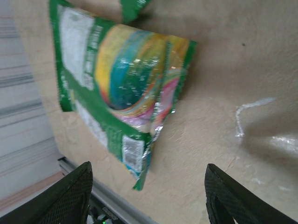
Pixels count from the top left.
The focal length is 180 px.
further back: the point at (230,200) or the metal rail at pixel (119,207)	the metal rail at pixel (119,207)
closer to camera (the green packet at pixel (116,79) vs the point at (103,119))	the green packet at pixel (116,79)
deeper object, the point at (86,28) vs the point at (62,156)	the point at (62,156)
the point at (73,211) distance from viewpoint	79 millimeters
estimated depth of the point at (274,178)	94 millimeters
